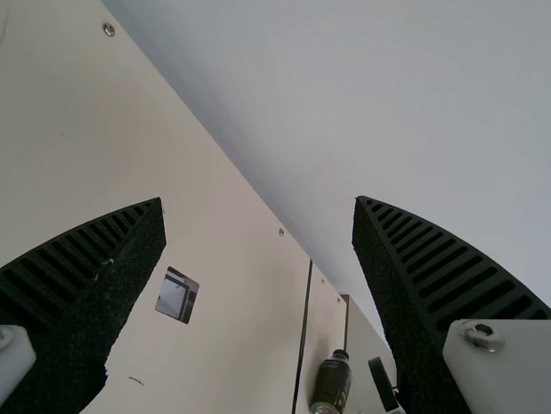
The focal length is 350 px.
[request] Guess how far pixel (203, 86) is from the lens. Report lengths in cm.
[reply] 47.1 cm
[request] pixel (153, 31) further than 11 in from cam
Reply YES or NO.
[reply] YES
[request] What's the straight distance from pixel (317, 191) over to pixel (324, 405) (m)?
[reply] 0.431 m
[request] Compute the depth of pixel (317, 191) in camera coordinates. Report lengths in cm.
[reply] 62.7 cm
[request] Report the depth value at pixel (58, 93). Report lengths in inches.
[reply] 11.8 in
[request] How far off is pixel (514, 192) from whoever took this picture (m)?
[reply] 0.525 m
